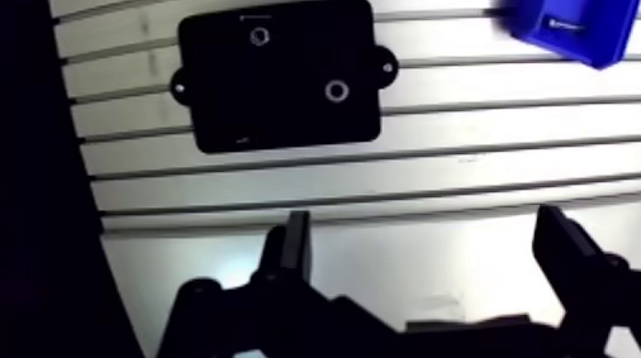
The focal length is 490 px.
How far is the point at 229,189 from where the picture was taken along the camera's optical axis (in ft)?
1.828

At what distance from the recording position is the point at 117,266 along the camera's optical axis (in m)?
0.602

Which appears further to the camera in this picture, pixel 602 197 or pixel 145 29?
pixel 602 197

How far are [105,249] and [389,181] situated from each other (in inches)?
14.77

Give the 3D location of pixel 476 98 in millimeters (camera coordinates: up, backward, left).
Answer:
(86, -496, -167)

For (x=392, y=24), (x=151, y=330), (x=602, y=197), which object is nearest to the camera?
(x=392, y=24)

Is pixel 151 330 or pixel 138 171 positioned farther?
pixel 151 330

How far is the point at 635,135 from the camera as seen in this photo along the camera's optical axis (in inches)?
19.73

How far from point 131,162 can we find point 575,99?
0.525m

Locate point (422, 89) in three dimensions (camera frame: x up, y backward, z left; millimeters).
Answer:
(94, -497, -107)

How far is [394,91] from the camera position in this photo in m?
0.500

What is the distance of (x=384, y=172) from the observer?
53.7 centimetres

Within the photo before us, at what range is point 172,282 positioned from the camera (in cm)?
60.4

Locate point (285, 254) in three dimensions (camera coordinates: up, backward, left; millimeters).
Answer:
(-22, -139, 10)

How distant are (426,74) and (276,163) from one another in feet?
0.627

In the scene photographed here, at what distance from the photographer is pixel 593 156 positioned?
1.676 feet

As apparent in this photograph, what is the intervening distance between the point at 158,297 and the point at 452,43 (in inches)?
19.07

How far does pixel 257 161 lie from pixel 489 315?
1.173ft

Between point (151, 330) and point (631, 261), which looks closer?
point (631, 261)

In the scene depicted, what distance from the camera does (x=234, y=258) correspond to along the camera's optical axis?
1.912 feet

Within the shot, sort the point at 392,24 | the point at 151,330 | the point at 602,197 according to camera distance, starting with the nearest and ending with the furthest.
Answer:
the point at 392,24
the point at 602,197
the point at 151,330

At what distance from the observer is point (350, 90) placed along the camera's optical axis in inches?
19.44

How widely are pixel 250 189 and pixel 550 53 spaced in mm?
370
